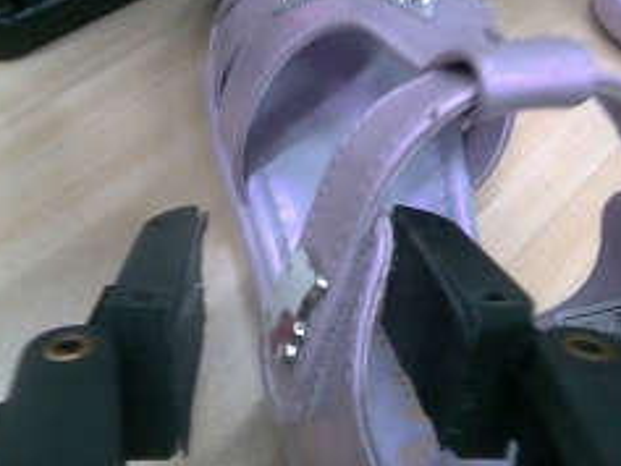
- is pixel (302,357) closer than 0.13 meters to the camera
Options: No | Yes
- Yes
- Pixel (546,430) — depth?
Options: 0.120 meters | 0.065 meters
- 0.065 meters
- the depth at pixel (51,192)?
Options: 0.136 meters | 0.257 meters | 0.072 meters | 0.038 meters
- 0.136 meters
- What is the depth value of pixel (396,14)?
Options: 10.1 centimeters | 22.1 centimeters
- 10.1 centimeters
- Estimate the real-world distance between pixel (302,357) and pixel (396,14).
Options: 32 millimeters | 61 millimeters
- 61 millimeters
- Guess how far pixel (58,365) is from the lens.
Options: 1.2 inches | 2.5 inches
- 2.5 inches
